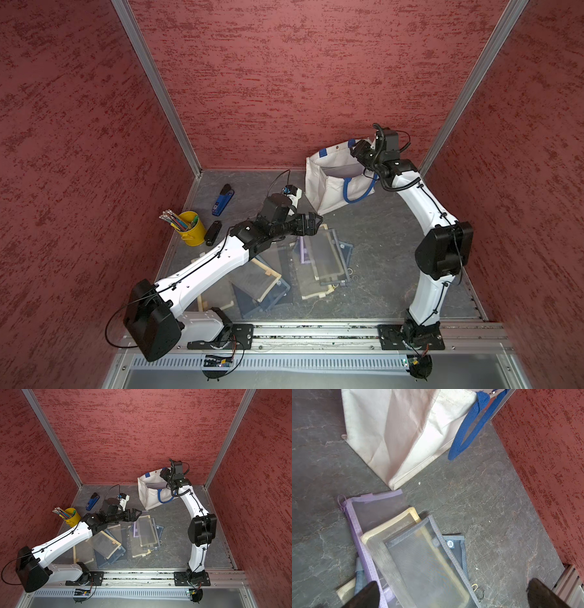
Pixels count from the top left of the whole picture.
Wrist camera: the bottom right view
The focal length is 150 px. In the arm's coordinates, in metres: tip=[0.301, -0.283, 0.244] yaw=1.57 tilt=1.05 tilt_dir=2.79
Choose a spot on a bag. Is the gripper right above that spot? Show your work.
Bag: pixel (392, 426)
Where the gripper would land: (390, 586)
Gap right in the picture ≈ -0.057 m
Gap up in the picture ≈ 0.228 m
Picture right, in the arm's axes = (cos(yaw), sin(yaw)) = (cos(1.57), sin(1.57)) = (0.001, 1.000)
Picture up, in the arm's axes = (-sin(yaw), cos(yaw)) = (-1.000, 0.001)
Move = gap right · picture right + gap up · picture up = -0.057 · (0.001, 1.000) + 0.228 · (-1.000, 0.001) = (-0.228, -0.057) m
New position = tip + move = (0.301, -0.283) + (-0.228, -0.057) = (0.073, -0.340) m
Length of the move = √((-0.228)² + (-0.057)²) = 0.235 m
Lined up (within 0.02 m)? 0.235 ≥ 0.02, so no
